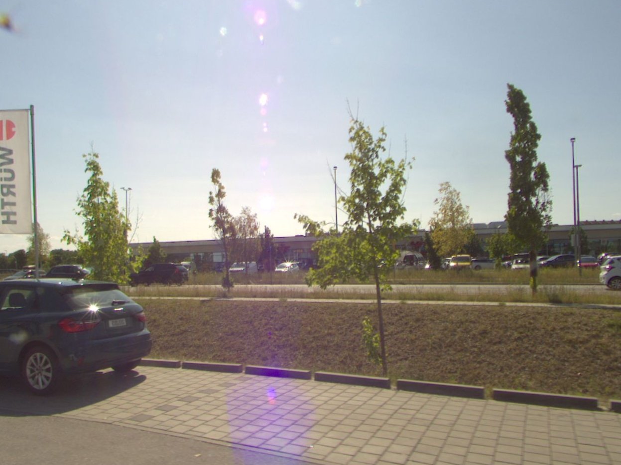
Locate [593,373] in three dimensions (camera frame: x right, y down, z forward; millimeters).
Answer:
(6036, 2934, 10949)

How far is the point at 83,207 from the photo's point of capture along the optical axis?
13506 millimetres

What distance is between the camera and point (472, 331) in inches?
512

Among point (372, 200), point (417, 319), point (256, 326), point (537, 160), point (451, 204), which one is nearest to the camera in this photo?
point (372, 200)

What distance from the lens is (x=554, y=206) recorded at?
17597mm

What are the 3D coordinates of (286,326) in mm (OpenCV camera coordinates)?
(-728, 2740, 14674)

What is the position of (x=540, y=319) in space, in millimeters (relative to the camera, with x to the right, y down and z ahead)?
(5796, 2147, 12936)

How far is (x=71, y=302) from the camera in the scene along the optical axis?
5927 mm

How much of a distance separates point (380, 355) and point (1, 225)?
41.4 ft

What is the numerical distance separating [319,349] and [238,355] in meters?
2.33

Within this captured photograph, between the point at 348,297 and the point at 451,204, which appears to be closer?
the point at 348,297

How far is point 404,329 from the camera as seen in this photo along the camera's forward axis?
13.7 meters

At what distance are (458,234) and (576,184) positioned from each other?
27.6ft

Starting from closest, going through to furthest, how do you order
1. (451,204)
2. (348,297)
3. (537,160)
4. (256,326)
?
(256,326)
(537,160)
(348,297)
(451,204)

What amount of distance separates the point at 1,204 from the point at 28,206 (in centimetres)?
81

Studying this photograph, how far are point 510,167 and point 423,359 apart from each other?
8642mm

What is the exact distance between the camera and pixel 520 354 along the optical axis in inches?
468

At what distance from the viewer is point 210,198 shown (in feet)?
73.8

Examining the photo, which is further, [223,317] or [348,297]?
[348,297]

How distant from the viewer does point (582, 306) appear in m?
15.2

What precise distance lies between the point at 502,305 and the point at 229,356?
25.7 feet

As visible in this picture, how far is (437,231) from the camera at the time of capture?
124 feet
